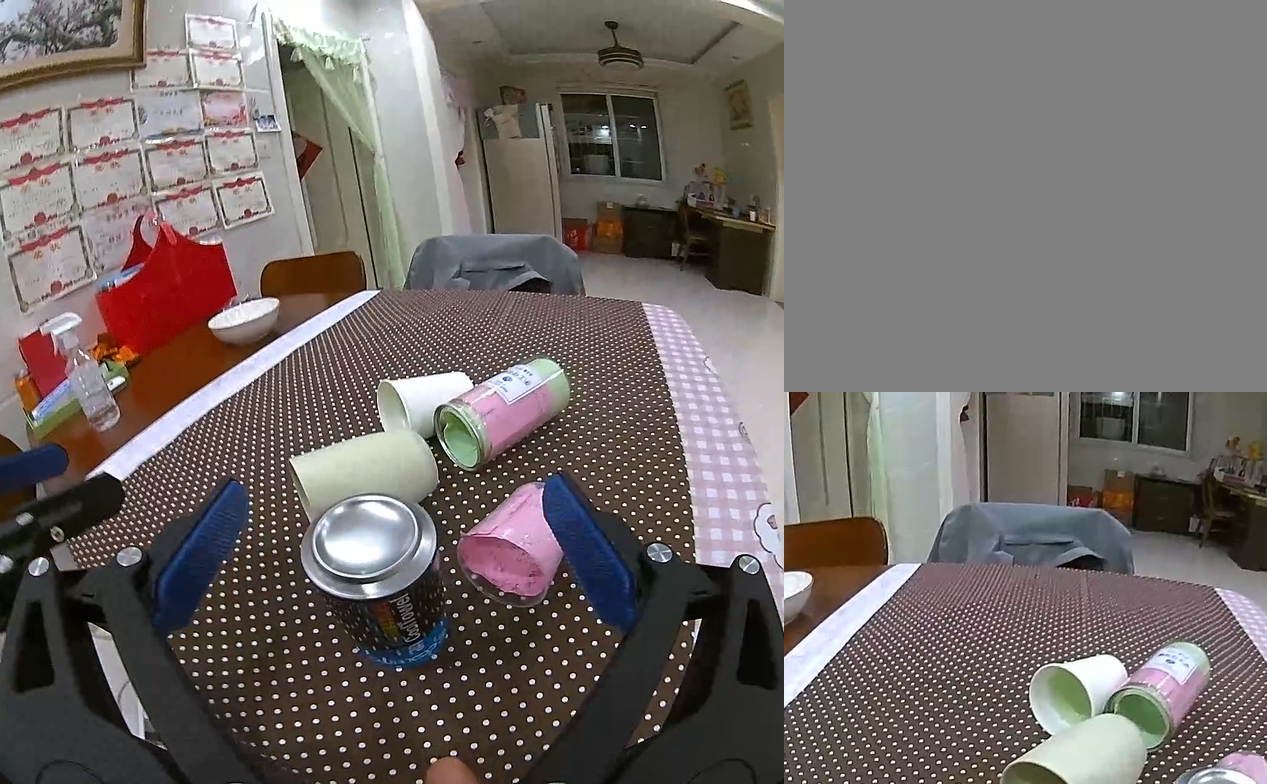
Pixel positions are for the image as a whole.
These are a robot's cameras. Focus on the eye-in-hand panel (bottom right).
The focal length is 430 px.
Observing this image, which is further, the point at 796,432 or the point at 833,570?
the point at 796,432

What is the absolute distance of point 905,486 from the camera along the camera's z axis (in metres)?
2.414

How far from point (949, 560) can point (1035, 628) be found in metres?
0.554

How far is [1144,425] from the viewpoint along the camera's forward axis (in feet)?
15.772

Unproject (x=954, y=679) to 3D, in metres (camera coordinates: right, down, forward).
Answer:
(-0.081, 0.104, 0.478)

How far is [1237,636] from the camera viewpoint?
2.049 ft

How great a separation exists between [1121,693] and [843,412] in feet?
7.829

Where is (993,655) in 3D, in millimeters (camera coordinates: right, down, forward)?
(-40, 85, 536)

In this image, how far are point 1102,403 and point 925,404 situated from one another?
3.126 metres

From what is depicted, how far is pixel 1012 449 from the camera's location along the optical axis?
152.02 inches

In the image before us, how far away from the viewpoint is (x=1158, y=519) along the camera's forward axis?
4.725 m

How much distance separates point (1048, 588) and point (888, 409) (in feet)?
6.532

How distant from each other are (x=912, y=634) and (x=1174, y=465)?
4.999 m

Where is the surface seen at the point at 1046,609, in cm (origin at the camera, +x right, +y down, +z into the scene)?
(3.2, 3.4, 67.0)

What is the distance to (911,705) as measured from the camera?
1.408 ft

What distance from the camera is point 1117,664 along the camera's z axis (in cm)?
42.4

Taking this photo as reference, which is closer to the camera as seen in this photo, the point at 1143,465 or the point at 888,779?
the point at 888,779

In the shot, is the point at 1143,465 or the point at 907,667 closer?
the point at 907,667

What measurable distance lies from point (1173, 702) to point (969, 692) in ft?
0.715

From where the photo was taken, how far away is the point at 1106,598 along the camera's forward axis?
2.414 ft

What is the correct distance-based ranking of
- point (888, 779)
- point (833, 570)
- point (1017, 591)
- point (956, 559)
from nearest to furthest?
point (888, 779) → point (1017, 591) → point (833, 570) → point (956, 559)

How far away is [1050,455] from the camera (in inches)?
151.78

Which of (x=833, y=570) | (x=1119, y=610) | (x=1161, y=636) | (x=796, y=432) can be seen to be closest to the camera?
(x=1161, y=636)
